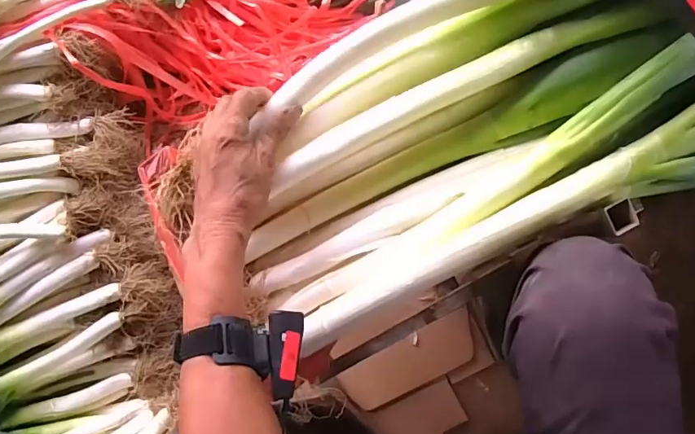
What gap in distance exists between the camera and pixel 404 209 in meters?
0.444

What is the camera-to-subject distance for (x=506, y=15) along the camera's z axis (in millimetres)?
403

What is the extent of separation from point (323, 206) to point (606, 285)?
27.3 cm

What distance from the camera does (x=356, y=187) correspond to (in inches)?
18.68

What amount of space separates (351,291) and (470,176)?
0.474 feet

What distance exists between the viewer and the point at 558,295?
0.323 m

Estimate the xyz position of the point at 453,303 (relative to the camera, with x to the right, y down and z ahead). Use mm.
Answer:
(131, 108, 608)

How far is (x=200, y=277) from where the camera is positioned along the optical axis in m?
0.381

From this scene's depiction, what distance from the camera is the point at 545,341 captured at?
0.329 metres

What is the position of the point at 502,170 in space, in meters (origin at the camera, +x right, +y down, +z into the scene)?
(0.128, -0.040, 0.404)

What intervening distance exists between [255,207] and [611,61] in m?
0.336

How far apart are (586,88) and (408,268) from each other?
9.00 inches

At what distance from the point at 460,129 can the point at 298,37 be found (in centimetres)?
48.2

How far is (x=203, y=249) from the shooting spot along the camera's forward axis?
387 mm

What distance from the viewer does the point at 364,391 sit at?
2.484 ft

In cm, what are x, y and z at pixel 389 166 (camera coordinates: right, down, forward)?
(3.8, -4.6, 46.1)

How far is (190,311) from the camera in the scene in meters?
0.378
